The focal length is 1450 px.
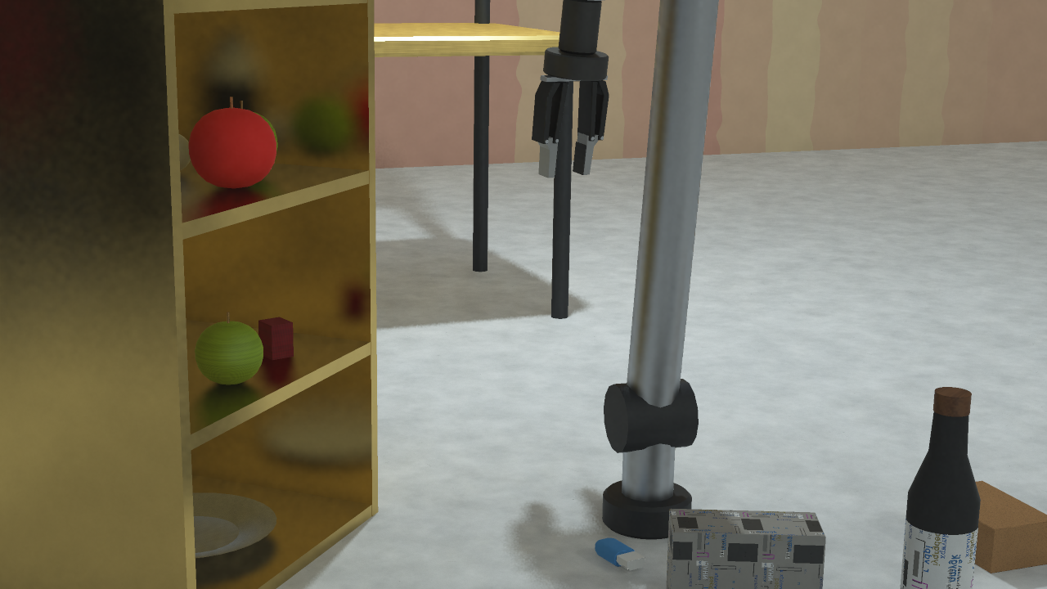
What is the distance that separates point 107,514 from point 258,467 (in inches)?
13.90

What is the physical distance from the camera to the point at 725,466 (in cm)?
170.8

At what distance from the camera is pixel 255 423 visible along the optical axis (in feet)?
5.152

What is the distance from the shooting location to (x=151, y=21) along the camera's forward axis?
1.116 meters

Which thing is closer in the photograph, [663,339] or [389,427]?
[663,339]

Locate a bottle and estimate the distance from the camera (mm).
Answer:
[943,503], 1214 mm

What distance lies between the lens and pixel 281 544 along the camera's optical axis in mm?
1431

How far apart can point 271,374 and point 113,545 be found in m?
0.225

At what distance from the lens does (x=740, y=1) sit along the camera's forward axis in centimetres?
431.4

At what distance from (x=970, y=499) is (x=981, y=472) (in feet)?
1.683

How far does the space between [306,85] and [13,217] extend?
36.0 centimetres

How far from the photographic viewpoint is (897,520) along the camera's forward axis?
1552mm

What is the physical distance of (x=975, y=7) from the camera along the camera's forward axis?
4.635m

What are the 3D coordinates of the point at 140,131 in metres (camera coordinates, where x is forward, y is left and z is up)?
(1.141, 0.302, 0.128)

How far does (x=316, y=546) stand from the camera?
1.429m

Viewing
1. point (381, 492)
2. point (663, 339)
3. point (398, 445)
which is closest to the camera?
point (663, 339)

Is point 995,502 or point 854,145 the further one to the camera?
point 854,145

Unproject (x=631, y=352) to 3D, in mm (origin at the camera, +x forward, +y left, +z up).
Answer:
(1475, -109, -59)
